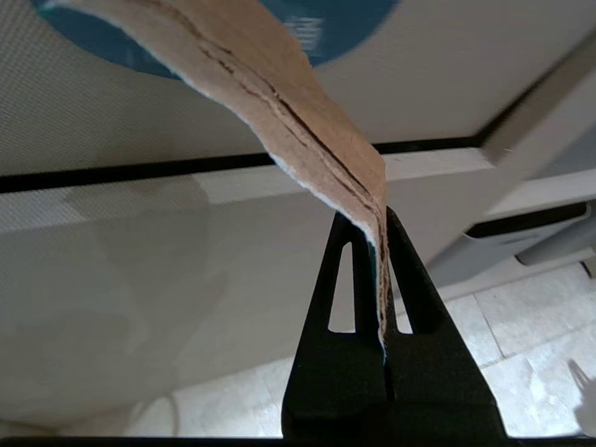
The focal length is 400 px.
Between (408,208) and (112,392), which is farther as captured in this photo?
(112,392)

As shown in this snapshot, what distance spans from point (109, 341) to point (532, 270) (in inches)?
35.67

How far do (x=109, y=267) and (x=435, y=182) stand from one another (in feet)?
0.597

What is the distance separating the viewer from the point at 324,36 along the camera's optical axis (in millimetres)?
128

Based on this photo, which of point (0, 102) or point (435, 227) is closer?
point (0, 102)

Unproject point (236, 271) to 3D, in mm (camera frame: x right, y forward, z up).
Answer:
(-40, 262, -31)

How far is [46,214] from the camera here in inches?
6.20

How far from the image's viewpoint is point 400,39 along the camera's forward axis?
0.472 ft

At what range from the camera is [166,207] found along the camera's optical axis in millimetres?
173

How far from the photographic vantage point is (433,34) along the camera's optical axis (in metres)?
0.146

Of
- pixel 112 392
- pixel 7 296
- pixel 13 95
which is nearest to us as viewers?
pixel 13 95

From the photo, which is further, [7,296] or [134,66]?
[7,296]

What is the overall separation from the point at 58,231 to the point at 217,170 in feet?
0.220

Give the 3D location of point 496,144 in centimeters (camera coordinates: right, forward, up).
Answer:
(11.6, 23.0, 4.6)

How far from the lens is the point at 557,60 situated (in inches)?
7.08

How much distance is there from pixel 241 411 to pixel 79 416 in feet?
0.759

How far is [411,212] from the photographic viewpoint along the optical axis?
0.885ft

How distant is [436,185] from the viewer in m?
0.240

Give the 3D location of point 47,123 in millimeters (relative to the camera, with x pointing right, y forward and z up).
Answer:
(-79, 133, 31)

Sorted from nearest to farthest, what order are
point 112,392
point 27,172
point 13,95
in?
point 13,95 < point 27,172 < point 112,392

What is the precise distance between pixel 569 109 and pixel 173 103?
0.200 metres

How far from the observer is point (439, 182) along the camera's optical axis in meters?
0.238

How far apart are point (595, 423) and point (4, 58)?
1.058 meters
